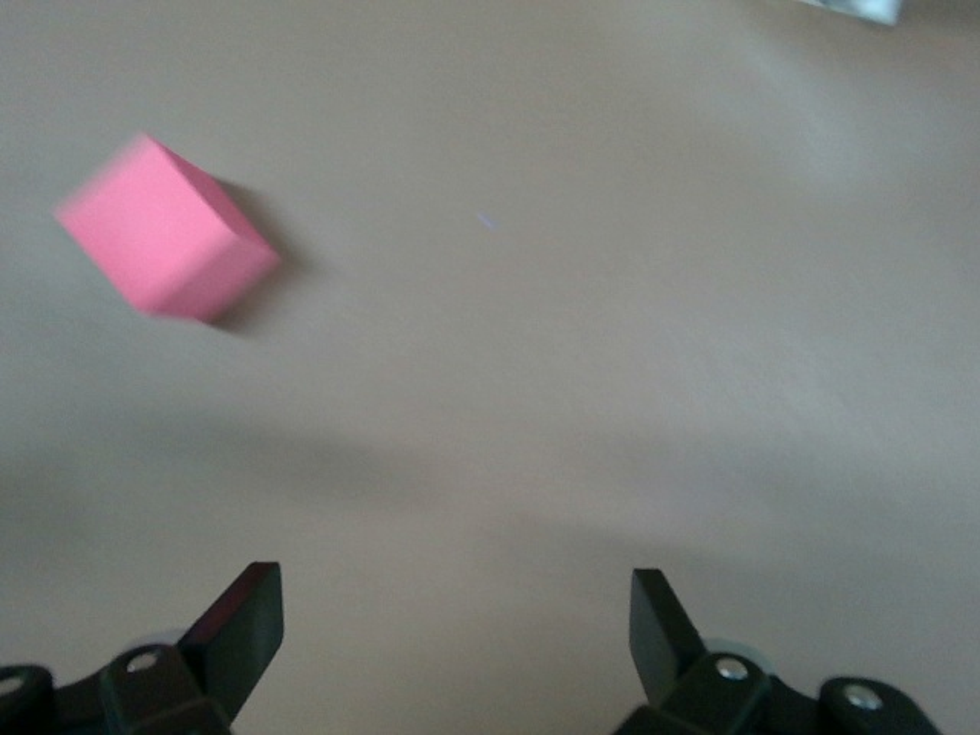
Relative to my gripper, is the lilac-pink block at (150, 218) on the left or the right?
left
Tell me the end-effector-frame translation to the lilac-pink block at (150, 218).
0.152 m left, 0.125 m up and 0.125 m forward
